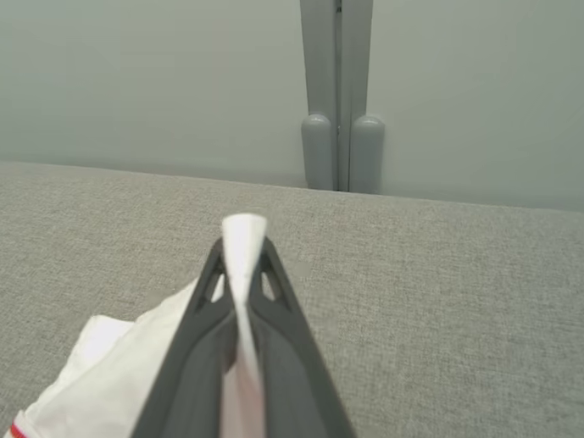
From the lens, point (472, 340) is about 7.7 in away.
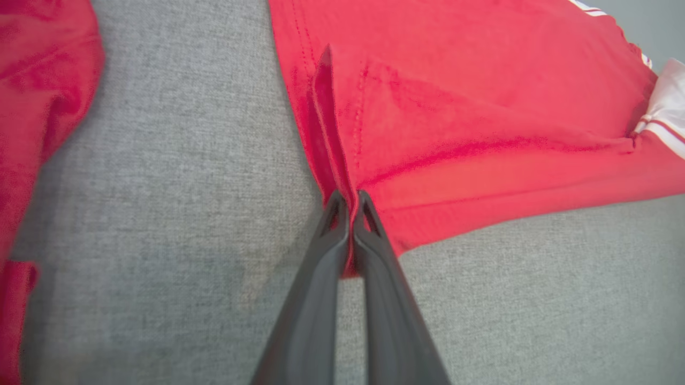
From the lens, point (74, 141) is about 3.3 in away.
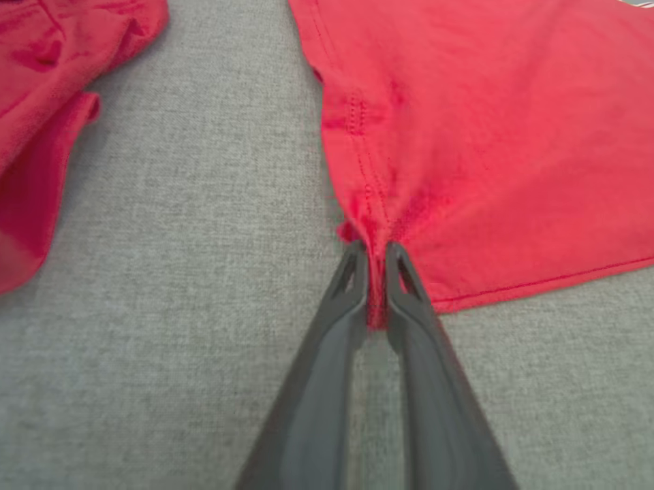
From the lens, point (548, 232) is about 4.7 in away.
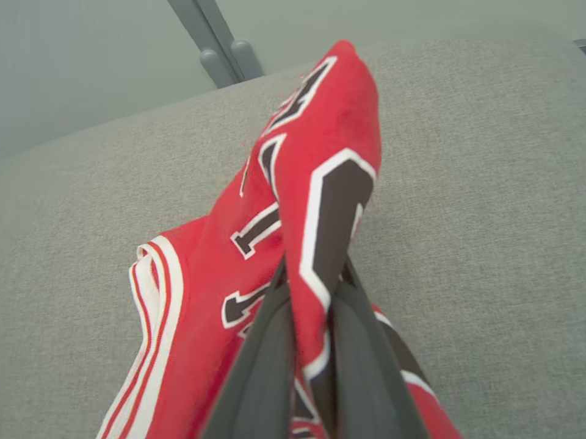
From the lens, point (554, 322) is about 6.4 in away.
